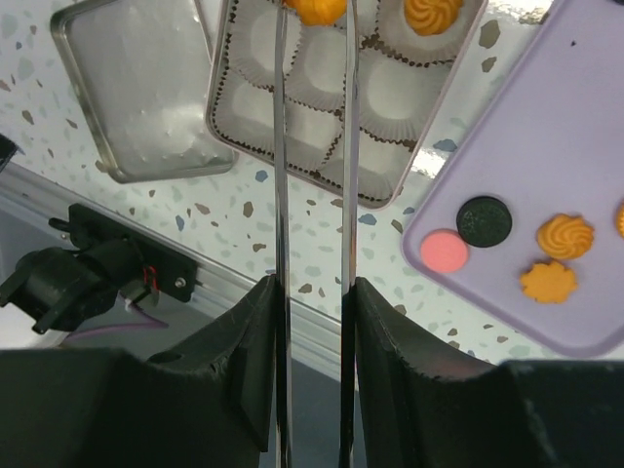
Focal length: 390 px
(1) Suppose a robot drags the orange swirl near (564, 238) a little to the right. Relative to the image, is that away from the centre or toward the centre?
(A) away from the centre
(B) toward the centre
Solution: (A) away from the centre
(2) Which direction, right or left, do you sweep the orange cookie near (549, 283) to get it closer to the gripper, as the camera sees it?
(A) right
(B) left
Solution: (B) left
